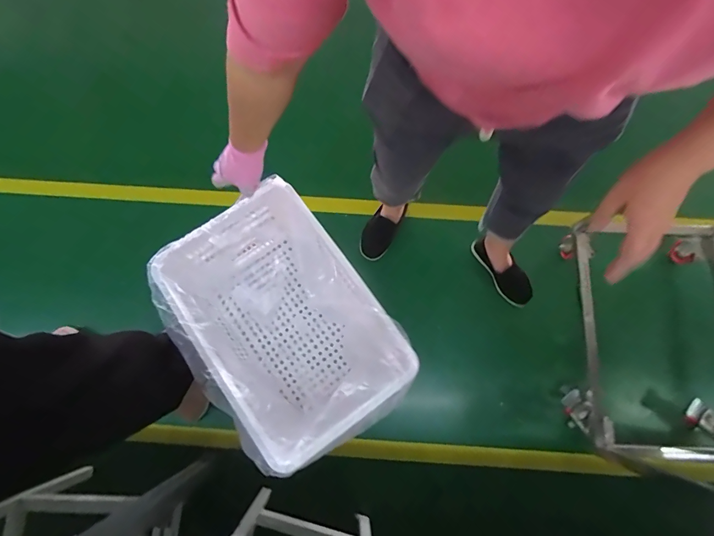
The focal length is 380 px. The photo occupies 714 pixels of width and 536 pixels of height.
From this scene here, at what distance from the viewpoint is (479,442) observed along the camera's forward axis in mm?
1093

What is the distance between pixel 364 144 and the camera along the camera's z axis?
1.052m

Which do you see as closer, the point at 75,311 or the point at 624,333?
the point at 624,333

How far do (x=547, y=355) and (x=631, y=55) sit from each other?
103.4 cm

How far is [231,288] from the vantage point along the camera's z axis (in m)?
1.118

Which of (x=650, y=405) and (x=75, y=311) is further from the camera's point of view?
(x=75, y=311)

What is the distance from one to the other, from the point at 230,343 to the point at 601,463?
1053 millimetres

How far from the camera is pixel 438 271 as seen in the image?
3.789ft

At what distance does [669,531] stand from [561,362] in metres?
0.585

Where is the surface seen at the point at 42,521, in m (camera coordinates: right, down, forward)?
(-0.722, 0.581, 0.865)

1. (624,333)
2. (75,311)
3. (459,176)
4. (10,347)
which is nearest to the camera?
(10,347)

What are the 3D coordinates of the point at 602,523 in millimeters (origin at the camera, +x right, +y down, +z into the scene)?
(802, 833, 1232)

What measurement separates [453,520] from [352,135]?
1509 millimetres

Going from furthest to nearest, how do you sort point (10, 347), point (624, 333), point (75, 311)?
1. point (75, 311)
2. point (624, 333)
3. point (10, 347)

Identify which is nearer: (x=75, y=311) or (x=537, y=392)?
(x=537, y=392)

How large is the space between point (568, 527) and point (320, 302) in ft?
3.808

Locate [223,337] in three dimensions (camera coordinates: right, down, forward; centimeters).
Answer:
(-37.2, 19.3, 105.2)

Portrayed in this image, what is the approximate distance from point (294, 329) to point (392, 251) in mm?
377

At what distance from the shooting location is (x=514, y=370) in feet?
3.678

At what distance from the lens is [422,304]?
45.24 inches

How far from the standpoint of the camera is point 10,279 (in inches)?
50.50

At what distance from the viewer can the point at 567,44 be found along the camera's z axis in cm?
24.1

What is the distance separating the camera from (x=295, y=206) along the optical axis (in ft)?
2.979
